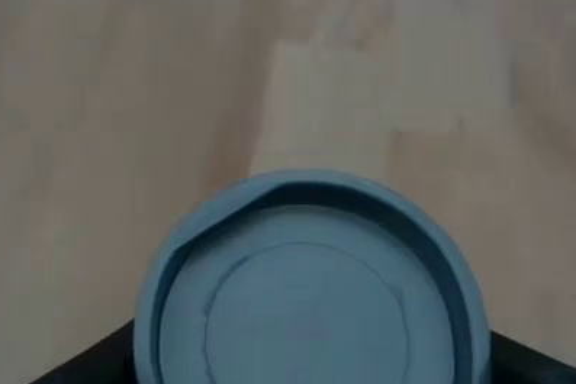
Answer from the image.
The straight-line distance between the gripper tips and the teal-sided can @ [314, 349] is 20 mm.
